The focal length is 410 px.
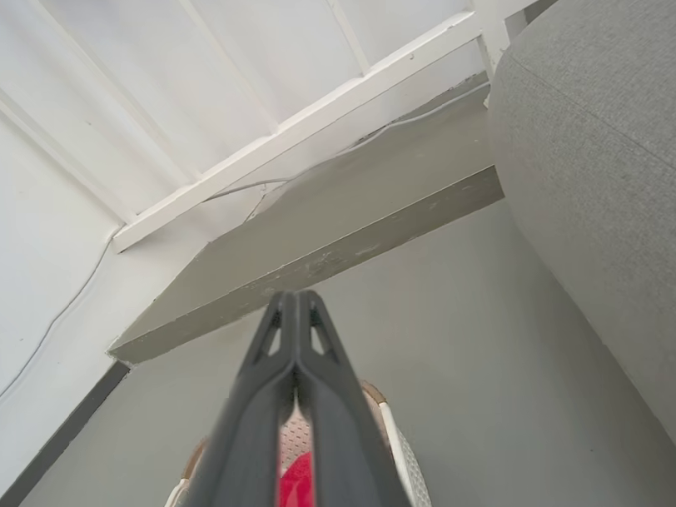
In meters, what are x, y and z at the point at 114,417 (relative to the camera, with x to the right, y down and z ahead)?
(-0.488, 0.363, 0.825)

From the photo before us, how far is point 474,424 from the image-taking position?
48.6 centimetres

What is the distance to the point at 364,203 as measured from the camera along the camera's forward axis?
77.4cm

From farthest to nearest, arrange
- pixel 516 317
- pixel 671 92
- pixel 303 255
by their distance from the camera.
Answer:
pixel 303 255 → pixel 516 317 → pixel 671 92

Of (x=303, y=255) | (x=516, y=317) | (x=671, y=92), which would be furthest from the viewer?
(x=303, y=255)

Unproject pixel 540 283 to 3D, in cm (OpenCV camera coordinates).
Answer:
(26.7, 4.1, 57.0)

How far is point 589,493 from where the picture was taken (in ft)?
1.292

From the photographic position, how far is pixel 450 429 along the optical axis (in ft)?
1.619

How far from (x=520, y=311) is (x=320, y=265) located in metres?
0.346

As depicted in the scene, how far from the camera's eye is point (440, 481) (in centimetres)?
45.6

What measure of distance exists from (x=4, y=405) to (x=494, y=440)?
92.3 centimetres

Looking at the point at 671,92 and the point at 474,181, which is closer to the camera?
the point at 671,92

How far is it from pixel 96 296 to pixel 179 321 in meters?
0.204

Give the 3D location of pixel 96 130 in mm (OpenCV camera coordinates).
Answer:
(-503, -261, 801)

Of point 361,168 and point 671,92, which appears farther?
point 361,168

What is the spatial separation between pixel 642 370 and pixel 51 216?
0.932 metres

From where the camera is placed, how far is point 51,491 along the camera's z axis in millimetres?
760

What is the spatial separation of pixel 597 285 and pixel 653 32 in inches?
6.82

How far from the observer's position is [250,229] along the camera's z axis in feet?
3.107

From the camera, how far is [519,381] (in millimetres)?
497

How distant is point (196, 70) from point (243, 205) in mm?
338

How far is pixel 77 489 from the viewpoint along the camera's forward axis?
0.727 metres
